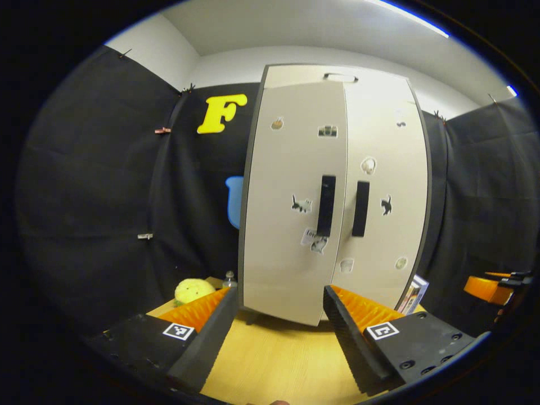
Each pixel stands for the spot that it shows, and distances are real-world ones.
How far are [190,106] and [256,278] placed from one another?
1.197m

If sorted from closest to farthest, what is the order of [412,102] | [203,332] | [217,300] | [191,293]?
1. [203,332]
2. [217,300]
3. [412,102]
4. [191,293]

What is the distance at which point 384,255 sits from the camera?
0.357m

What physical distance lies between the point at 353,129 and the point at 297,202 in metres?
0.251

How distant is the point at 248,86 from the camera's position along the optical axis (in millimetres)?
897

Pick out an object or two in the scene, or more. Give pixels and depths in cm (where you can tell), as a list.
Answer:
- yellow plush toy [192,291]: 56.3 cm
- wooden table [281,360]
- white shoe cabinet [287,225]: 39.1 cm
- small bottle [229,278]: 63.9 cm

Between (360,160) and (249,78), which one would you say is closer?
(360,160)

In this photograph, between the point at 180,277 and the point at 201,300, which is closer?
the point at 201,300

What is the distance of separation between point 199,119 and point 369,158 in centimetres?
100.5

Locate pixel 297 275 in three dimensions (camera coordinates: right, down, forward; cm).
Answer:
(6.0, 19.0, 37.5)

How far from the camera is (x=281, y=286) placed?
1.285ft

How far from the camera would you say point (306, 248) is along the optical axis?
0.369 m

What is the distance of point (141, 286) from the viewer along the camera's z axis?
2.489ft

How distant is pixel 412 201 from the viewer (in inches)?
13.34

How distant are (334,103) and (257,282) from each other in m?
0.535

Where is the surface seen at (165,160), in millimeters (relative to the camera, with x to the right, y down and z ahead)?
(-651, -296, 948)

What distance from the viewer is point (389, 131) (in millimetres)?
348

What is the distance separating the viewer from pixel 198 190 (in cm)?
93.0
